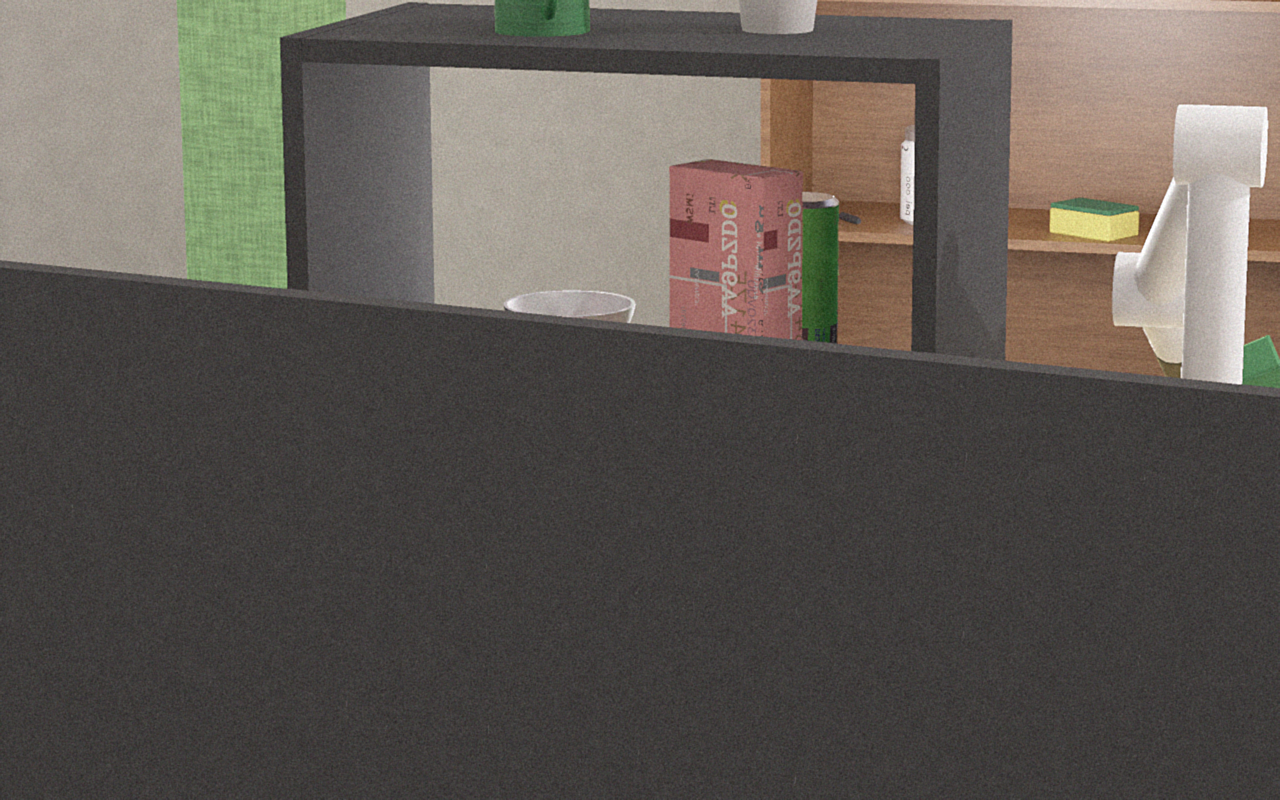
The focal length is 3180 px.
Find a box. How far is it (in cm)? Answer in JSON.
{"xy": [736, 248], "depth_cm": 231.9}
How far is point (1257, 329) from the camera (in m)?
3.834
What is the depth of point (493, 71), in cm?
540.2
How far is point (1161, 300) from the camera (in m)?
2.424
